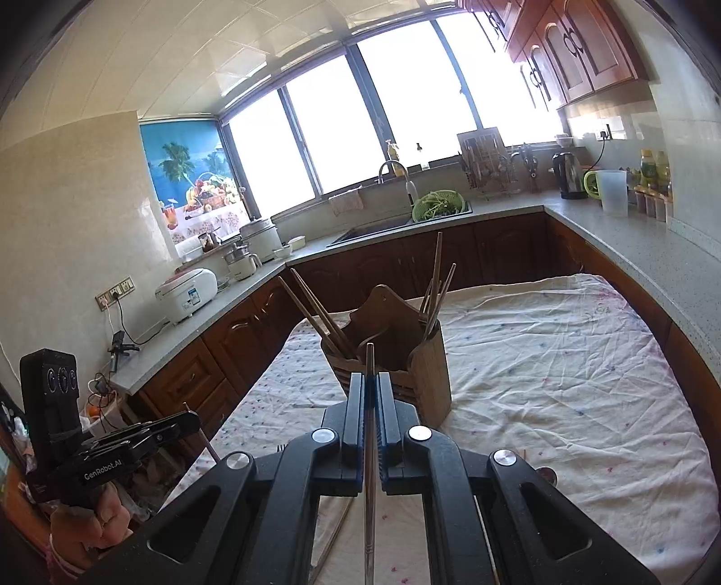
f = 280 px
1. If I'm looking through this camera, how far away is the point at (136, 324)?
Roughly 1.16 metres.
2. Work out which of the point at (479, 242) and the point at (249, 161) is closer to the camera.
The point at (479, 242), it seems.
3. Determine whether the point at (160, 236) is positioned at a distance of less than 2 metres from the camera.
yes
4. Please report how much more distance separates the camera from the point at (545, 149) than from the point at (476, 350).
Depth difference is 0.79 metres.
5. From this vantage point, how far off is the point at (464, 165)?
Looks like 1.38 metres.
